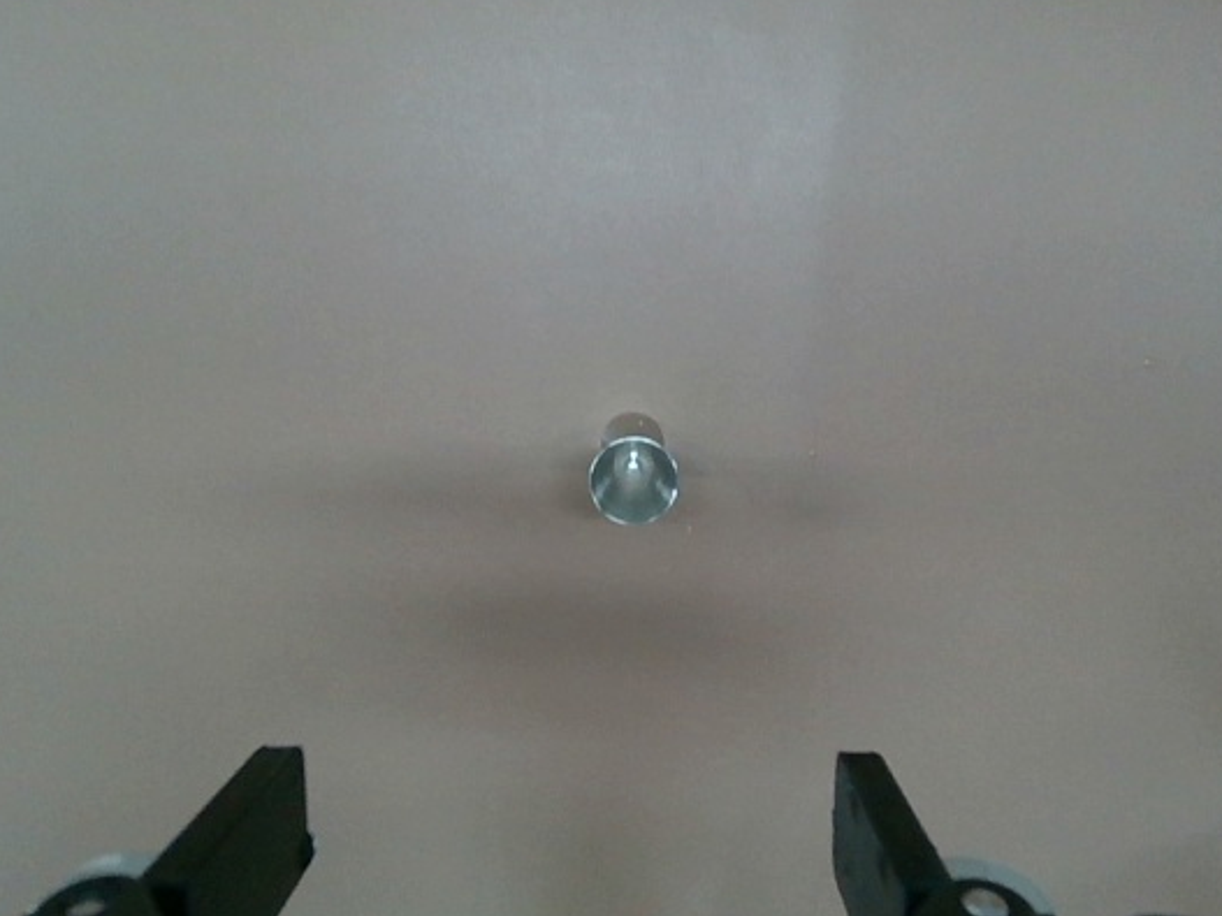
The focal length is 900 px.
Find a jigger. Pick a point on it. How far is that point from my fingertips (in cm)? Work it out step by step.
Where the fingertips would meet: pixel (575, 764), depth: about 16.4 cm
Jigger: pixel (634, 481), depth: about 49.1 cm
Forward = object depth - fingertip depth = 49.1 - 16.4 = 32.7 cm
Right of the fingertips: about 1.1 cm
Down from the fingertips: about -3.1 cm
Total distance = sqrt(forward^2 + right^2 + down^2) = sqrt(32.7^2 + 1.1^2 + (-3.1)^2) = 32.9 cm
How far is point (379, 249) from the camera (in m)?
0.568
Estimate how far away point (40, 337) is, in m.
0.572
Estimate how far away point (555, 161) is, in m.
0.561
